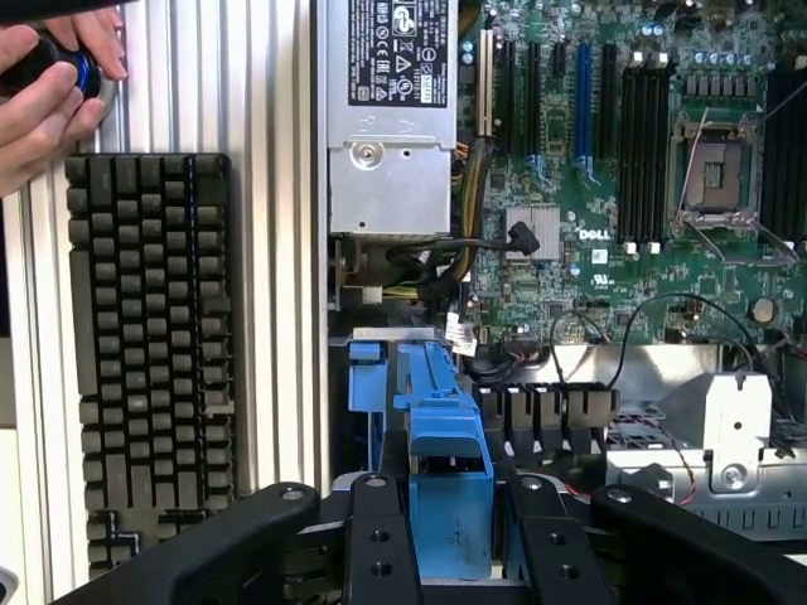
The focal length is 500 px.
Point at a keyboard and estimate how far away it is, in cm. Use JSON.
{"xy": [149, 255], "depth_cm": 38.4}
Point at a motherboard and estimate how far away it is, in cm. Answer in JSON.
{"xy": [651, 120], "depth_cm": 40.6}
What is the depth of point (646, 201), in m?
0.411
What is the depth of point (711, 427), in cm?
34.9
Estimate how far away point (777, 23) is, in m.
0.409
